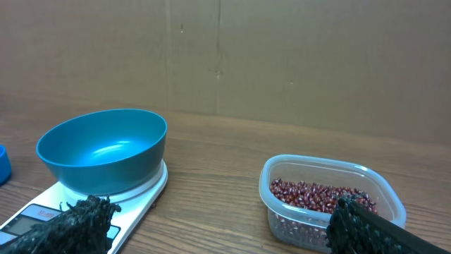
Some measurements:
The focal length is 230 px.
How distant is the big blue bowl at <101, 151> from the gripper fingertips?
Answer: 35.8cm
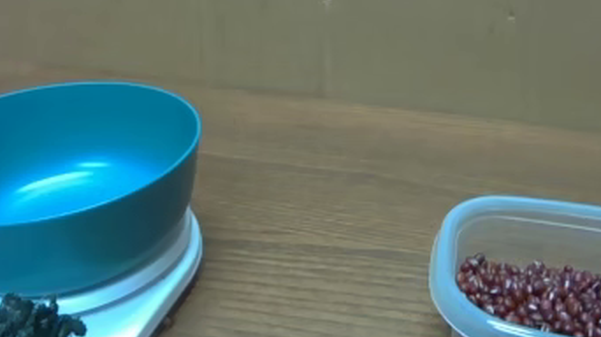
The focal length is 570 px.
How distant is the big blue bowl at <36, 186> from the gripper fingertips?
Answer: 35.9cm
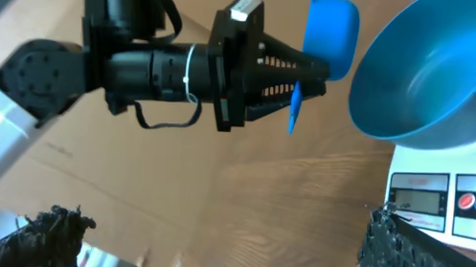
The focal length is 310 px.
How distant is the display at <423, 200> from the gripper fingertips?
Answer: 28.7cm
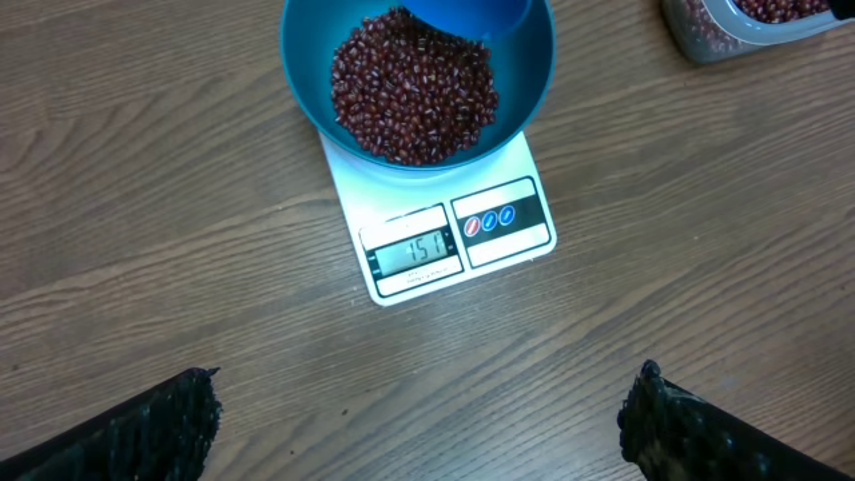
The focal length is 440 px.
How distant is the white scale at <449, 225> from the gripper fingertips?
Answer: 24.6cm
